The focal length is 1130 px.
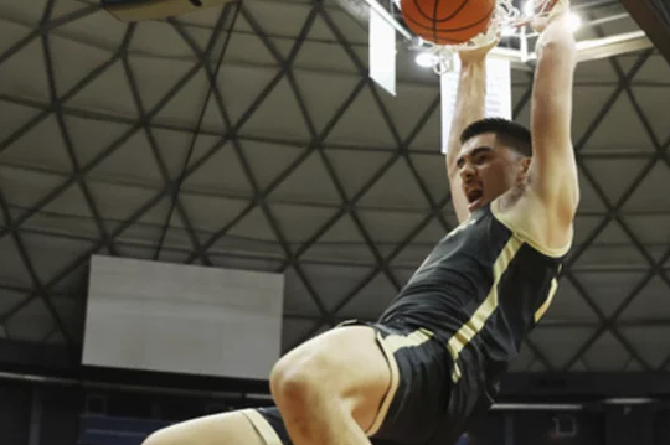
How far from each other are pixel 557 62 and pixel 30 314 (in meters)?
20.0

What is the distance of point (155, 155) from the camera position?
22.4m

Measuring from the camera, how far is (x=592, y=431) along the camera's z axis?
1003 inches

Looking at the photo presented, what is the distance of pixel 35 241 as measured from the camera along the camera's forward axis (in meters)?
22.6

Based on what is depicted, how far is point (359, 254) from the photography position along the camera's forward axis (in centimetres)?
2403

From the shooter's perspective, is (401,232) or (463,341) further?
(401,232)

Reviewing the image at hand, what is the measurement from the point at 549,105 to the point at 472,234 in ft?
1.92

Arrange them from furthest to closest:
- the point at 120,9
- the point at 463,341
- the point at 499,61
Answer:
the point at 499,61, the point at 120,9, the point at 463,341

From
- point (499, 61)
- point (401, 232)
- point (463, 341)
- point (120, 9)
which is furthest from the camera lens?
point (401, 232)

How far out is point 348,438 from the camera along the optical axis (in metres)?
3.41

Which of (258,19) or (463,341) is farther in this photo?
(258,19)

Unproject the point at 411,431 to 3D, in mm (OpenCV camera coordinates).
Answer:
(261, 718, 3889)

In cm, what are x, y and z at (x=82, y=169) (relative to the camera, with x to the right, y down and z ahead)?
(-500, -106, 2220)

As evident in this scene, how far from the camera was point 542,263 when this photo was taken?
4285 millimetres

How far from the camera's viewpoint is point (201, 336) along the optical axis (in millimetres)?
22578

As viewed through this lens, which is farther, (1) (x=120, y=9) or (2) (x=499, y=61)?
(2) (x=499, y=61)

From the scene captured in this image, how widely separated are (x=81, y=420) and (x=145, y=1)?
62.5ft

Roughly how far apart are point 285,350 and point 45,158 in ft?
22.6

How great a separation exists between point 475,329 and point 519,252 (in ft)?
1.25

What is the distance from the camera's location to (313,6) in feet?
65.6

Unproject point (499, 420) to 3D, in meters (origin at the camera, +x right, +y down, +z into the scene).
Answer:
(3.70, 4.46, 25.58)

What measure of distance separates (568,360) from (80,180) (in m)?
11.3

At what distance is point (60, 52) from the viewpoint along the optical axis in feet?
67.3
